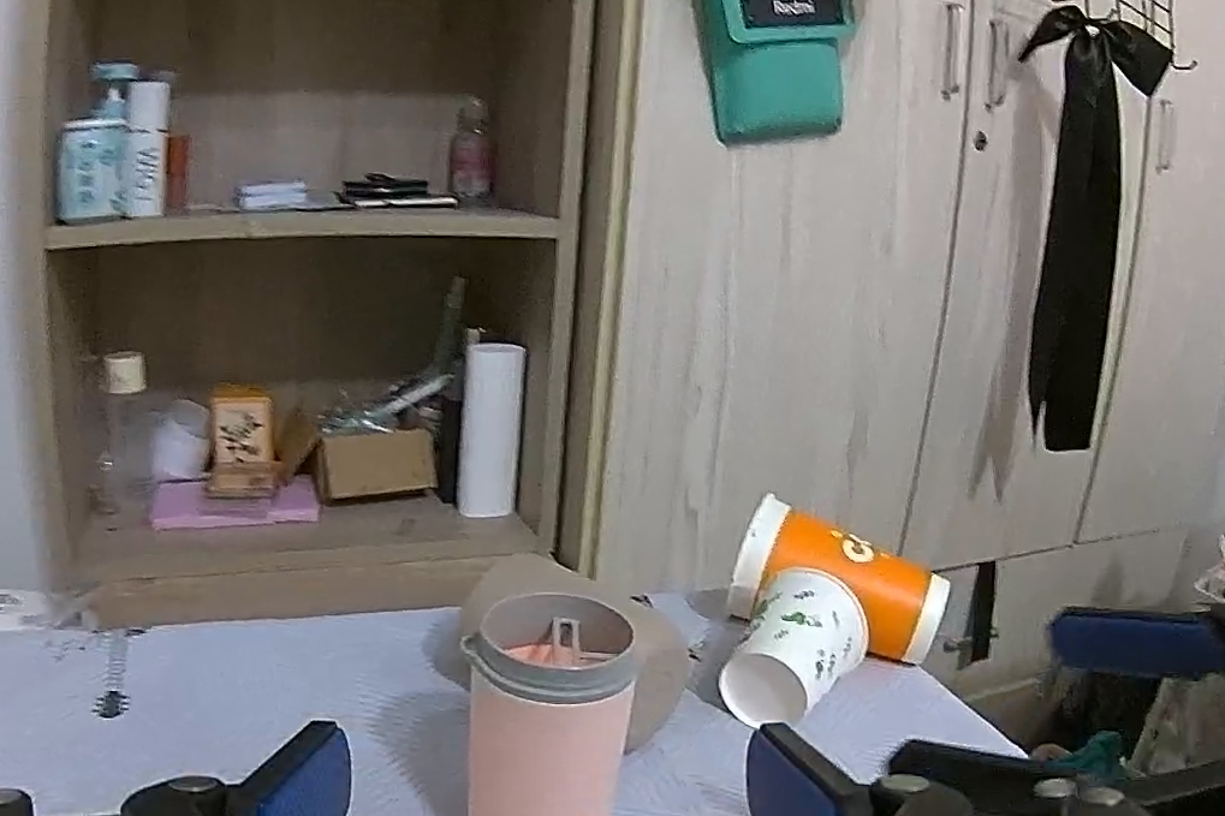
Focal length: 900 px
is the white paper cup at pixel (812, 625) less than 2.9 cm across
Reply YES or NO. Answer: NO.
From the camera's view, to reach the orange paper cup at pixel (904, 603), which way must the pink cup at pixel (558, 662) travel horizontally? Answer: right
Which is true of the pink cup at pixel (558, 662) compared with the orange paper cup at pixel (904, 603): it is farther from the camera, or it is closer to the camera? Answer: closer
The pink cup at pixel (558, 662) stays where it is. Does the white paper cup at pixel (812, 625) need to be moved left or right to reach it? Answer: left
